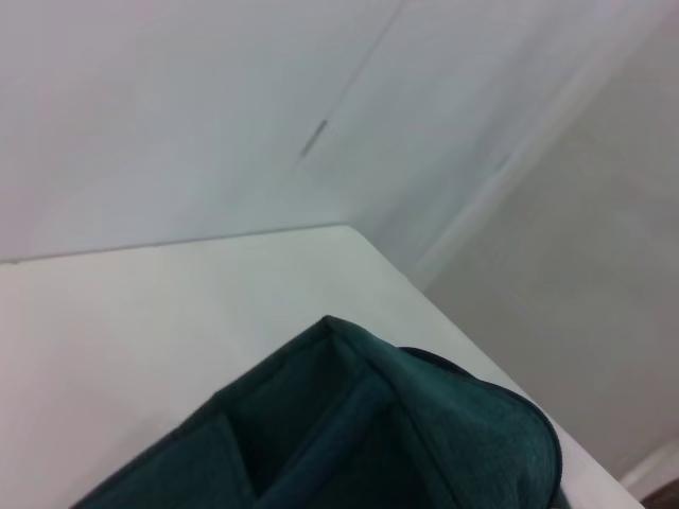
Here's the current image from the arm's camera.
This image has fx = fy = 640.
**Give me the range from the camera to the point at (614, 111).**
Looking through the camera, the point at (614, 111) is about 4.6 feet away.

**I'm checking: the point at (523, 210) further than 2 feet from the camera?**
Yes

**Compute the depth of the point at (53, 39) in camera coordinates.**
Relative to the camera, the point at (53, 39) sits at a depth of 1.1 feet.

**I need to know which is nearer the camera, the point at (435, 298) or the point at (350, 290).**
Of the point at (350, 290) and the point at (435, 298), the one nearer the lens is the point at (350, 290).

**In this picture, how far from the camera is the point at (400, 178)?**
The camera sees the point at (400, 178) at a depth of 2.8 feet.

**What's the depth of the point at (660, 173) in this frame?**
The distance between the lens and the point at (660, 173) is 4.5 feet.

